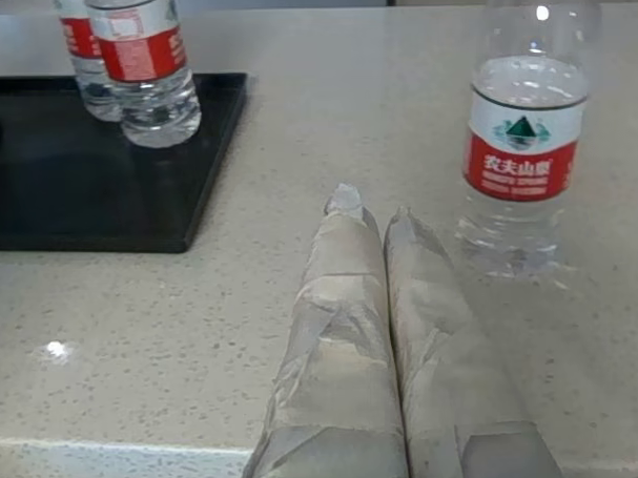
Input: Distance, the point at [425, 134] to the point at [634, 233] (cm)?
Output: Approximately 17.9 cm.
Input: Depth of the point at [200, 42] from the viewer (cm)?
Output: Approximately 71.0 cm.
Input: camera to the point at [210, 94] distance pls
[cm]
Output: Approximately 62.0 cm.
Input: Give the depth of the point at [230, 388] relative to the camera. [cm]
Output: Approximately 35.9 cm.
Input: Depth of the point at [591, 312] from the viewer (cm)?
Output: Approximately 39.1 cm.
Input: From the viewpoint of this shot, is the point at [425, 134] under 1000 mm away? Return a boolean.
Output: True
